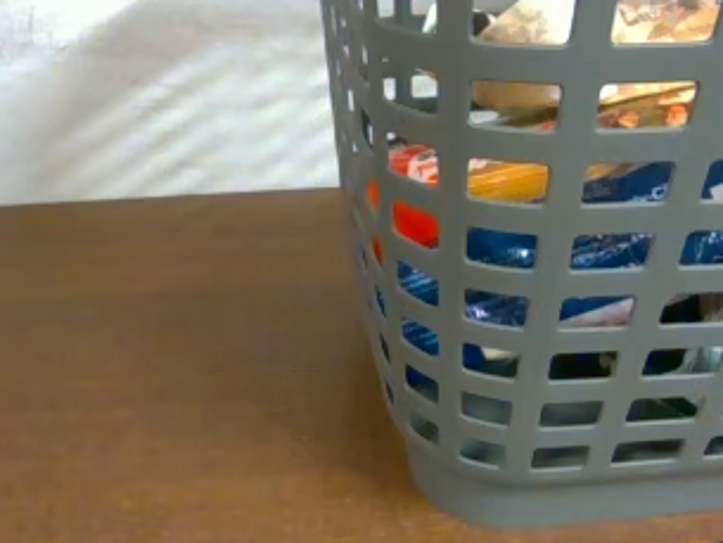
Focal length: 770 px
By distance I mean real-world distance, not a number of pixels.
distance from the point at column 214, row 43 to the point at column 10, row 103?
around 16.0 cm
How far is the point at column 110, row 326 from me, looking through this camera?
around 45.1 cm
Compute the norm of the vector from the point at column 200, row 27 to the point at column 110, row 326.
around 23.6 cm
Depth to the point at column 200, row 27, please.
around 55.8 cm
